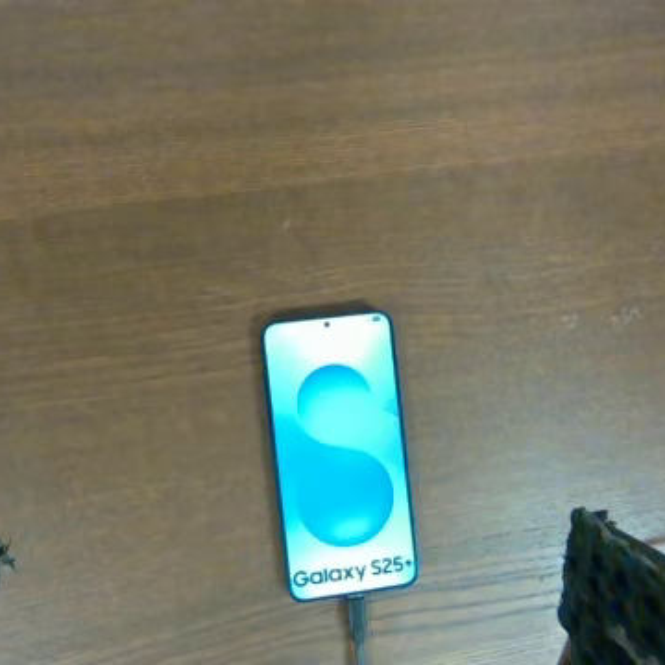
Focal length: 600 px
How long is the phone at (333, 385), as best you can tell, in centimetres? 15.7 centimeters
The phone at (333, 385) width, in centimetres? 7.4 centimeters
